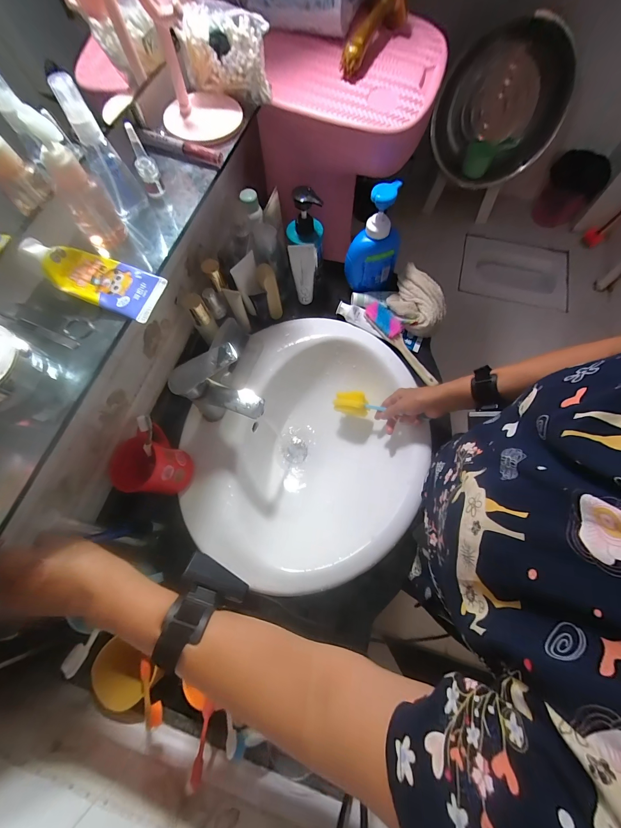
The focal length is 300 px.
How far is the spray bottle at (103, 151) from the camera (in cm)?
29.2
